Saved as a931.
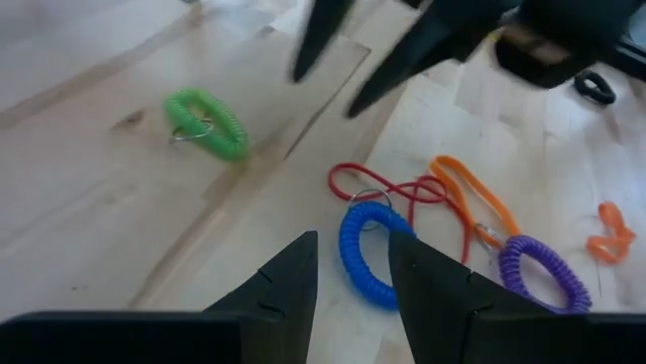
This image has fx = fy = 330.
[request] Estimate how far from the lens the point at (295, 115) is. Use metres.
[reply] 0.222 m
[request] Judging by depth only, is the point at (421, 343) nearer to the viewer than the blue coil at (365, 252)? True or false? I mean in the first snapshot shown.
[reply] true
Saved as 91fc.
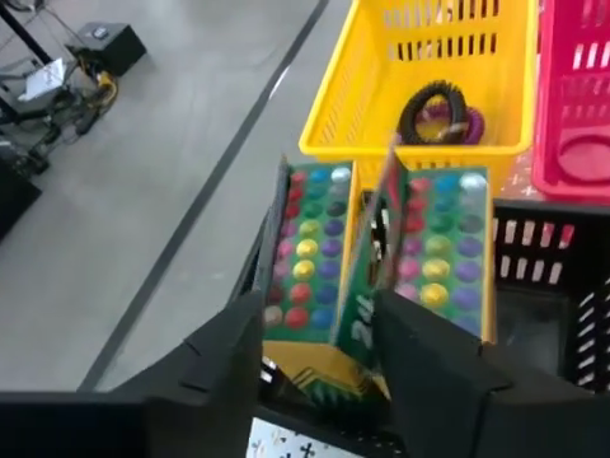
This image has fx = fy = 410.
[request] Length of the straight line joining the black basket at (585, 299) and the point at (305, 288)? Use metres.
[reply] 0.145 m
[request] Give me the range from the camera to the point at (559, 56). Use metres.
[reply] 0.261 m
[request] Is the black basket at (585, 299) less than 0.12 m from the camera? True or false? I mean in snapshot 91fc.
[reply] false
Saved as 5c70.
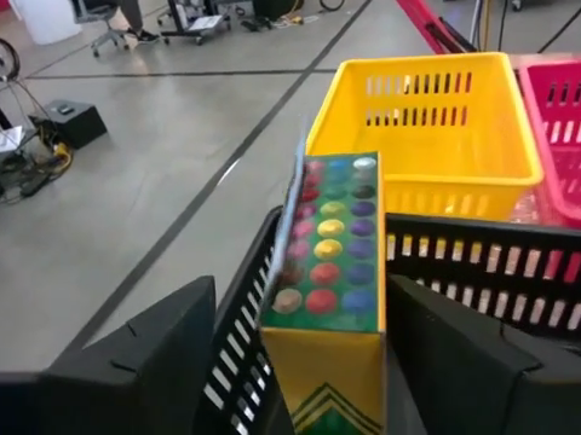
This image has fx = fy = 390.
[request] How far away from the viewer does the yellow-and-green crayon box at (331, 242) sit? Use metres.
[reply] 0.113 m
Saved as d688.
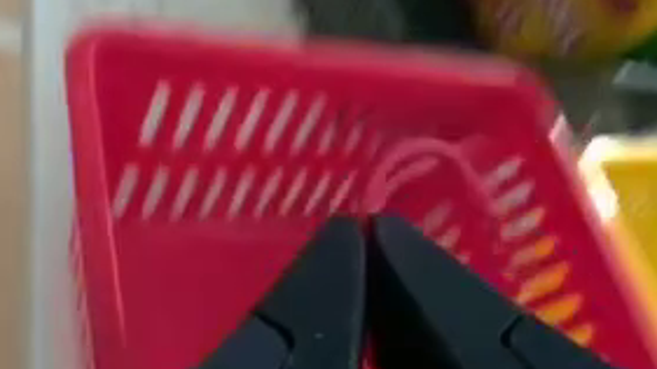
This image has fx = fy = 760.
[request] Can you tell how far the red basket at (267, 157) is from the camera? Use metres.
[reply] 0.169 m
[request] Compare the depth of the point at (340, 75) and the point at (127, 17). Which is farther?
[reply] the point at (127, 17)
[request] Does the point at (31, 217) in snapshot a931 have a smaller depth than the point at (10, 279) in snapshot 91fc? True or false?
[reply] true
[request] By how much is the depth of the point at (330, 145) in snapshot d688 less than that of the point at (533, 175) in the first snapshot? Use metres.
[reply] 0.081 m
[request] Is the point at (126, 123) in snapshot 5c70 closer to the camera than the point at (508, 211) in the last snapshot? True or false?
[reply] false
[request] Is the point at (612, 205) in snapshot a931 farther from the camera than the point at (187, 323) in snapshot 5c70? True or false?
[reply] true
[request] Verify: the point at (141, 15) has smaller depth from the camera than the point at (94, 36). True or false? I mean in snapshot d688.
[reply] false
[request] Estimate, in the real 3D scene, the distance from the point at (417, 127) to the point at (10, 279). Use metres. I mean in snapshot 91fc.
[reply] 2.321 m
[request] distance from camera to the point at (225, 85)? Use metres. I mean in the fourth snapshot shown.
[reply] 0.149 m
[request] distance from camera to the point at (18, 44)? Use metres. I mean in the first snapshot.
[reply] 0.194 m
